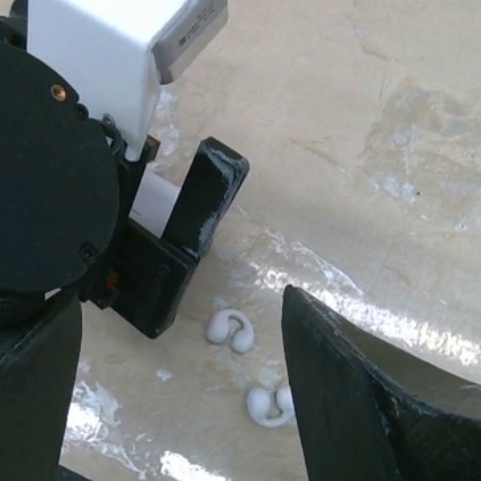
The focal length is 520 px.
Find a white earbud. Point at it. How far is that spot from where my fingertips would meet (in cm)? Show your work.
Where the fingertips would meet: pixel (177, 298), depth ≈ 14.9 cm
White earbud: pixel (223, 321), depth ≈ 30.1 cm
Ahead = object depth - fingertip depth = 30.1 - 14.9 = 15.2 cm
Right of the fingertips ≈ 2.5 cm
Down from the fingertips ≈ 3.1 cm
Straight-line distance = √(ahead² + right² + down²) = √(15.2² + 2.5² + 3.1²) = 15.7 cm
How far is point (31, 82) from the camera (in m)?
0.11
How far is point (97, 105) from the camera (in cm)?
19.9
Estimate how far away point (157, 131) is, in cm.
35.0
